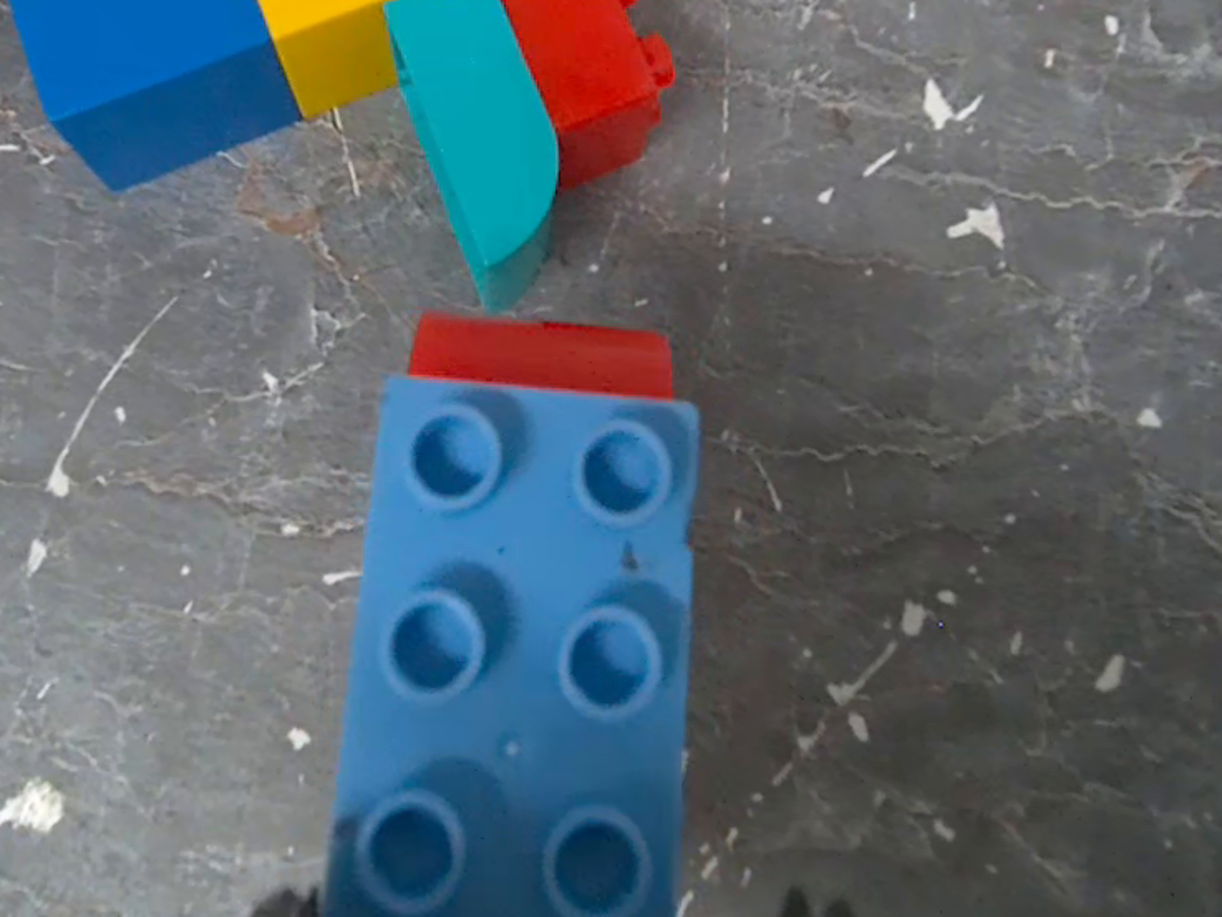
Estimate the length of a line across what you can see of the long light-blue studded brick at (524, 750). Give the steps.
Real size ≈ 2.8 cm
Endpoints: (340, 741), (684, 759)
Size in pixels = √((684 - 340)² + (759 - 741)²) = 344 px
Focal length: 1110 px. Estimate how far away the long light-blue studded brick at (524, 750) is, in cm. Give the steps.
Distance from the camera = focal length × real size / size in pixels = 1110 × 2.8 / 344 = 9.0 cm
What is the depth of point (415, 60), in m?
0.18
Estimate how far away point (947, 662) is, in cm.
19.8
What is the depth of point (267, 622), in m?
0.19
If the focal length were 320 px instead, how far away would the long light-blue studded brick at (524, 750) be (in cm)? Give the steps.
Distance from the camera = focal length × real size / size in pixels = 320 × 2.8 / 344 = 2.6 cm
